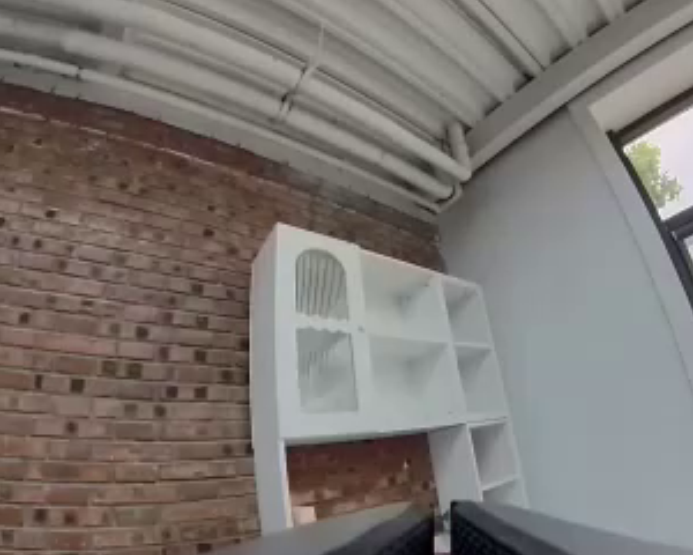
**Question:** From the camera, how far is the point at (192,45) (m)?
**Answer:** Depth: 1.156 m.

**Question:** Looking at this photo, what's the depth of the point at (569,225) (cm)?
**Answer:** Its depth is about 138.9 cm.

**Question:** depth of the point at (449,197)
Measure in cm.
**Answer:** Approximately 193.1 cm.

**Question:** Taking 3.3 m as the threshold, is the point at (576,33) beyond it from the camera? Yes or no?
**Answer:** no

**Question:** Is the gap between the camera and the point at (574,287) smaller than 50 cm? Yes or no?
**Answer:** no

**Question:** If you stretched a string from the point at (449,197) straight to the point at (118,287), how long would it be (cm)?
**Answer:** It's about 163.5 cm.

